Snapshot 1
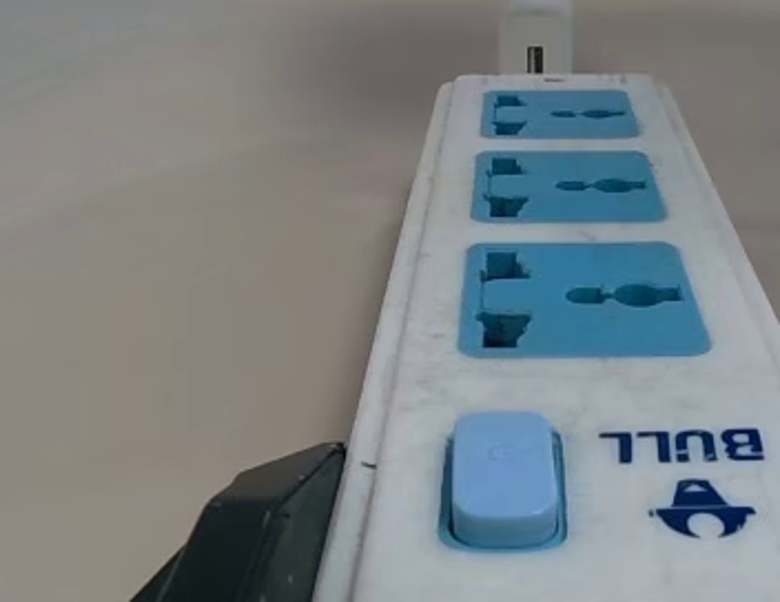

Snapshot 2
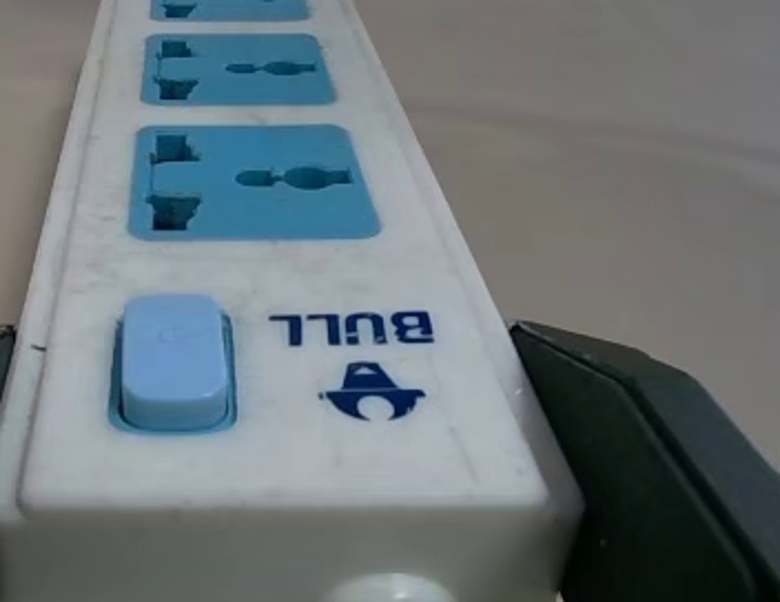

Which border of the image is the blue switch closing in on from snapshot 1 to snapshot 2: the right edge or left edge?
Left edge.
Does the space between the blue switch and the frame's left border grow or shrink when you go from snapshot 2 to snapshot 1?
Grow.
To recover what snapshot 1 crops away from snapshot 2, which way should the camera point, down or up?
Down.
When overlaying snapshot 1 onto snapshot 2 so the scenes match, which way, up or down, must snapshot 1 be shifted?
Up.
